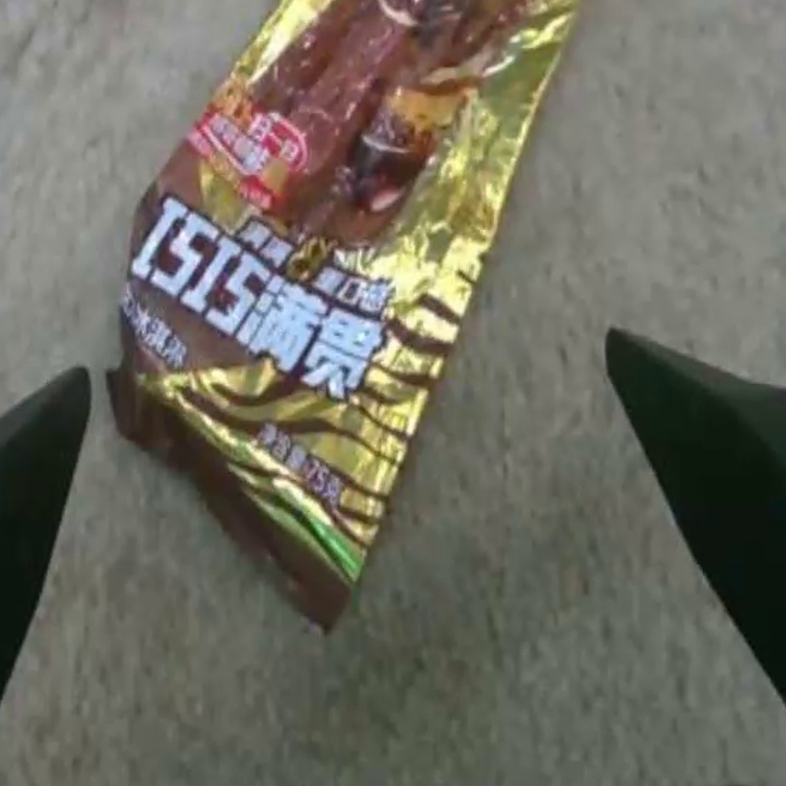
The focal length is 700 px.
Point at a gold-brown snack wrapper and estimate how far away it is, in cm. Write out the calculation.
Pixel: (340, 222)
Edges: (207, 105), (500, 216)
Span in pixels = √((500 − 207)² + (216 − 105)²) = 313 px
Real span ≈ 7.3 cm
Distance from the camera = focal length × real span ÷ span in pixels = 700 × 7.3 ÷ 313 = 16.3 cm
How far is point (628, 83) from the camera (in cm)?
18.2
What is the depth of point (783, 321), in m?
0.166
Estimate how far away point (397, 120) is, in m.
0.166
